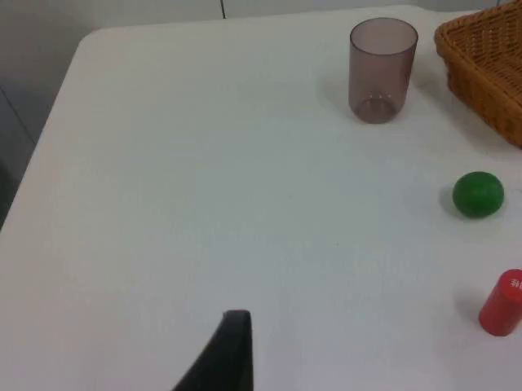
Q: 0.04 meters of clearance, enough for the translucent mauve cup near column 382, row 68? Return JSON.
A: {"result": false}
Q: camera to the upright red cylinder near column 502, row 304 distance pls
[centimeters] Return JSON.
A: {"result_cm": 36.8}
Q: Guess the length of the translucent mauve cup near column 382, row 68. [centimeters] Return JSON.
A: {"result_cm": 11.3}
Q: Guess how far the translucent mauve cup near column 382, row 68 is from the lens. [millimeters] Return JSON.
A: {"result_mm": 515}
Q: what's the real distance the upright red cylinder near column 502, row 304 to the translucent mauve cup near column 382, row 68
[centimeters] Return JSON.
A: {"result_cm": 26.3}
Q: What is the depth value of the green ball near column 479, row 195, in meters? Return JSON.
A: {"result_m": 0.453}
